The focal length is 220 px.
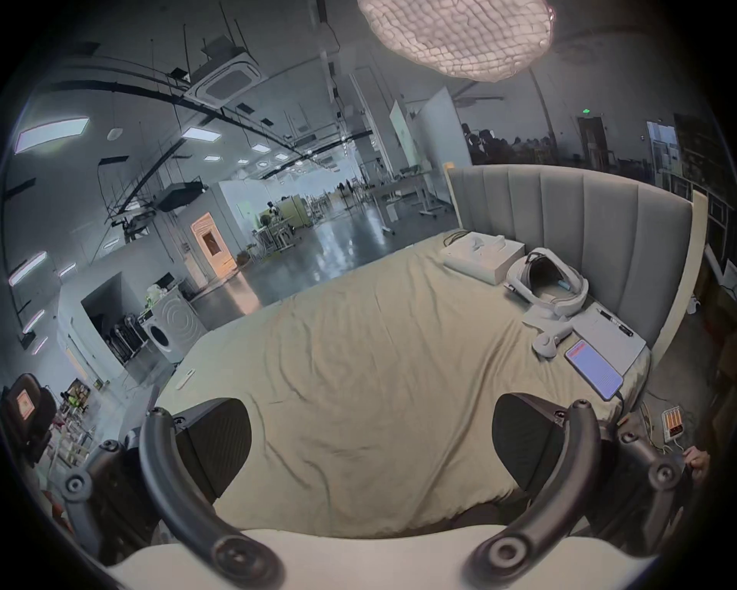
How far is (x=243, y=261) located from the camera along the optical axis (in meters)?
6.207

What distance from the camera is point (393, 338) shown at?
2.063 ft

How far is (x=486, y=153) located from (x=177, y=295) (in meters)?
5.556

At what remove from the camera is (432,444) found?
1.104ft

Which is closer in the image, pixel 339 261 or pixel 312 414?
pixel 312 414

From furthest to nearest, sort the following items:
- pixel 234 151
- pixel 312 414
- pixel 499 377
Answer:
pixel 234 151 > pixel 312 414 > pixel 499 377

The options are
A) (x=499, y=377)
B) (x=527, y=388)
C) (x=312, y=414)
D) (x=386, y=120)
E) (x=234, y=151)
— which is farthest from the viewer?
(x=234, y=151)

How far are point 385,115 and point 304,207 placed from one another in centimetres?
369.5

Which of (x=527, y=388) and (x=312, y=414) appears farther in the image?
(x=312, y=414)

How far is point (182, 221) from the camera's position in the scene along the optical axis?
5.404m

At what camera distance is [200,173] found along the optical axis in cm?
497.9

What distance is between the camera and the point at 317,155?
5.995 meters

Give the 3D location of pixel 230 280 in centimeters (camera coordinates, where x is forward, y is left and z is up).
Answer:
(539.1, 391.7, 42.3)

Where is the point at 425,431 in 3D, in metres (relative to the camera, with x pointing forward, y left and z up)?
(0.365, -0.112, -0.266)

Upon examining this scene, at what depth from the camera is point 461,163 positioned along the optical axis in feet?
7.788

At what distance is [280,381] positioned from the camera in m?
0.630

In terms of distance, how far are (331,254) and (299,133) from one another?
217.71 inches

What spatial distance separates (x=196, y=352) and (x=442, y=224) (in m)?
3.052

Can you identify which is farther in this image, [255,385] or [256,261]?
[256,261]

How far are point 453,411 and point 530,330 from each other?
0.286m

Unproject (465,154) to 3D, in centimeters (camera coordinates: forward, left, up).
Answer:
(215.9, -119.2, 172.2)

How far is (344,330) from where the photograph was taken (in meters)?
0.749

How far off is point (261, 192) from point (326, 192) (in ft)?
7.422
